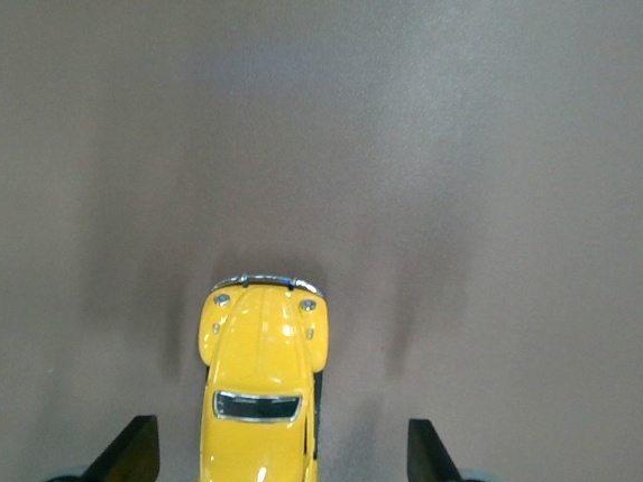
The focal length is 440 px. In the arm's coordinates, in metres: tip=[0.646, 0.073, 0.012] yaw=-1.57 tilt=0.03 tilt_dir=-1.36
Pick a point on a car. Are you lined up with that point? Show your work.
Car: at (259, 414)
Spot straight below the gripper: (287, 428)
Error right in the image ≈ -0.008 m
Error up in the image ≈ 0.016 m
Image right, in the arm's axes = (cos(yaw), sin(yaw)) = (cos(-1.57), sin(-1.57)) = (0.001, -1.000)
Image up, in the arm's axes = (-sin(yaw), cos(yaw)) = (1.000, 0.001)
Move = error right × image right + error up × image up = -0.008 × (0.001, -1.000) + 0.016 × (1.000, 0.001) = (0.016, 0.008) m
New position = tip + move = (0.646, 0.073) + (0.016, 0.008) = (0.662, 0.081) m
Distance to move = √(0.016² + 0.008²) = 0.018 m
Lined up (within 0.02 m)? 0.018 < 0.02, so yes
